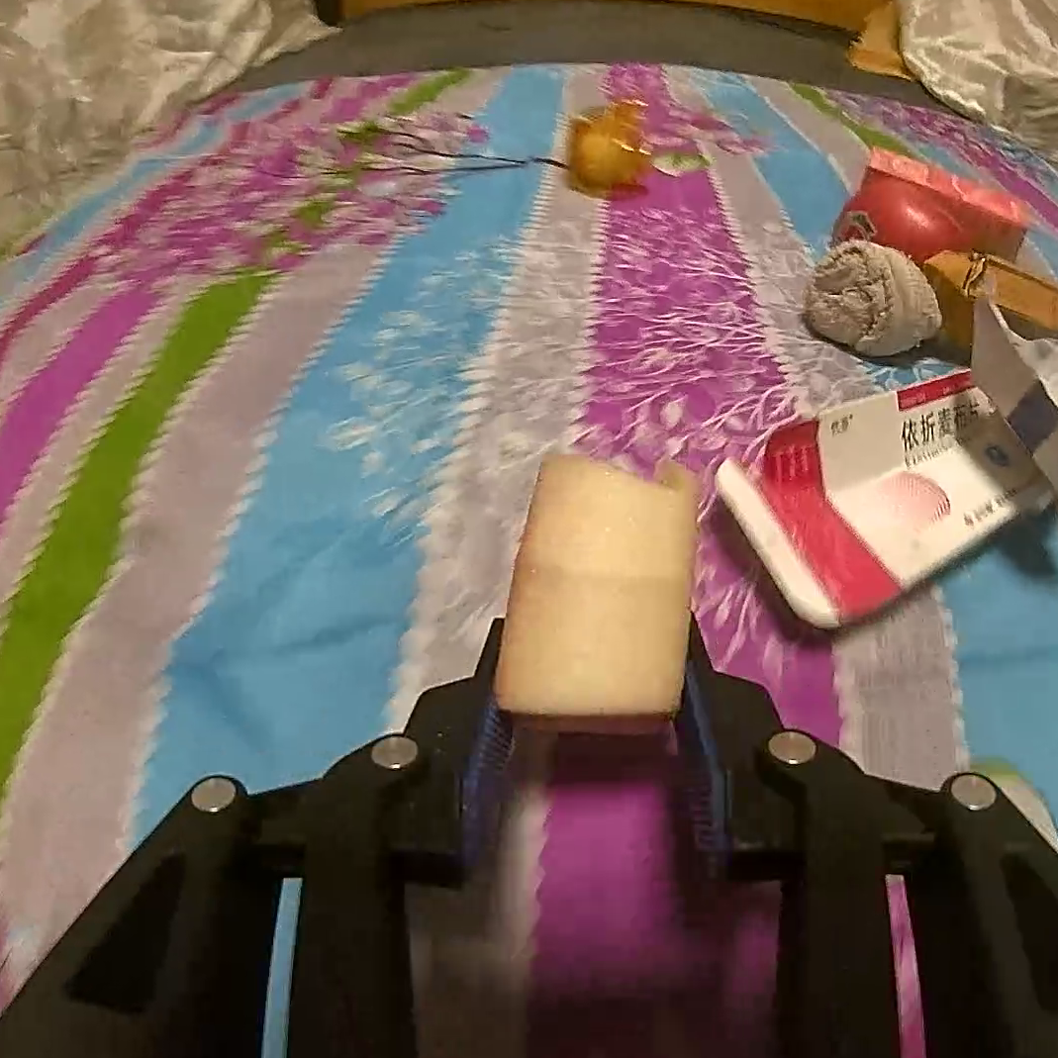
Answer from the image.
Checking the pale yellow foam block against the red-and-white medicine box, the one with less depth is the pale yellow foam block.
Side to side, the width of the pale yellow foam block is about 0.032 m.
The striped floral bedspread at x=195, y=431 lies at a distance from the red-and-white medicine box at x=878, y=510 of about 0.244 m.
